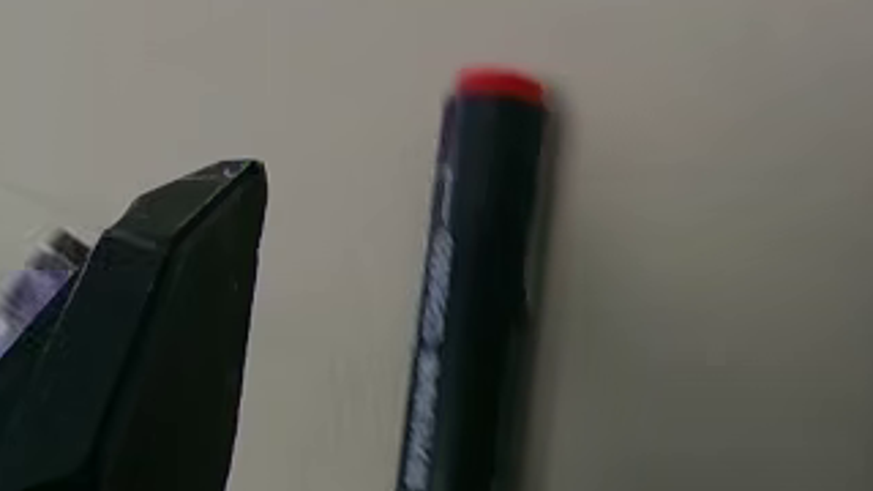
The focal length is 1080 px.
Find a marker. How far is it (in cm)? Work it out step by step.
Position in the image: (470, 328)
Endpoints: (417, 328), (526, 340)
Span in pixels = sqrt((526 - 417)^2 + (340 - 328)^2) = 110 px
Physical span: about 1.7 cm
Distance = focal length * physical span / span in pixels = 1080 * 1.7 / 110 = 16.7 cm
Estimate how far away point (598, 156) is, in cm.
18.8
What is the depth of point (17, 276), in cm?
19.4
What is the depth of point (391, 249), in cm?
18.7
